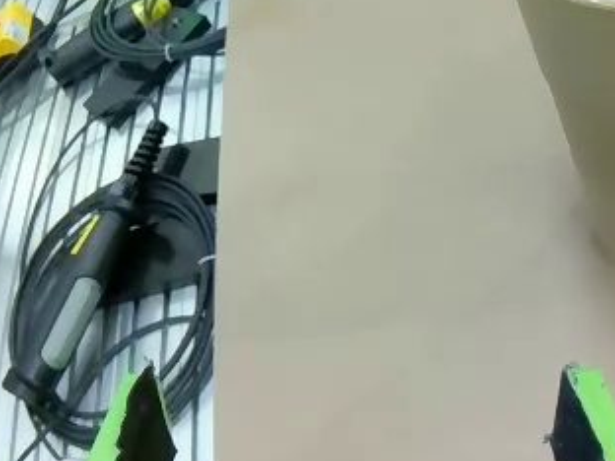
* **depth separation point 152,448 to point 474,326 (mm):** 159
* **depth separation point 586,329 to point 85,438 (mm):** 246
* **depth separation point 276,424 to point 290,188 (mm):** 62
